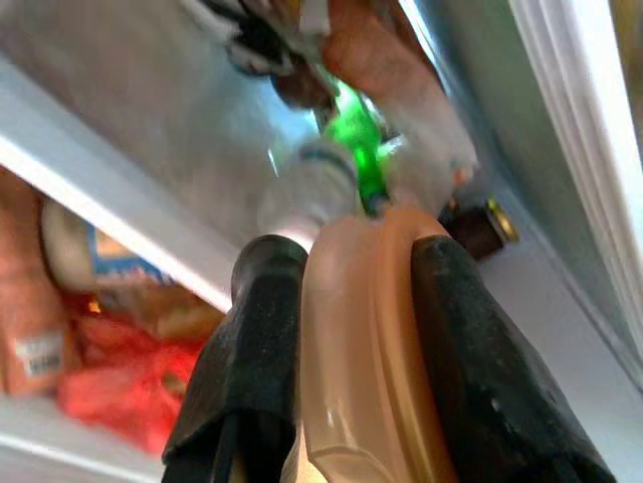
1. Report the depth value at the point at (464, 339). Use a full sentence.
The camera sees the point at (464, 339) at a depth of 6 cm.
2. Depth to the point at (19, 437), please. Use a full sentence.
From the viewpoint of this photo, the point at (19, 437) is 29 cm away.
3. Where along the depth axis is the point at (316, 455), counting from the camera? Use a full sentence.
The point at (316, 455) lies at roughly 6 cm from the camera.
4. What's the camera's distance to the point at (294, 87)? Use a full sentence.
The range from the camera to the point at (294, 87) is 40 cm.
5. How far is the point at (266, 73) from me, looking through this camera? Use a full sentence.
In this image, the depth of the point at (266, 73) is roughly 37 cm.
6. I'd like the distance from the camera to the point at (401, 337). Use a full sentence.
The distance between the camera and the point at (401, 337) comes out to 7 cm.
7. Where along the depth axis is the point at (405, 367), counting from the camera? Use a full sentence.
Measured from the camera, the point at (405, 367) is 7 cm away.
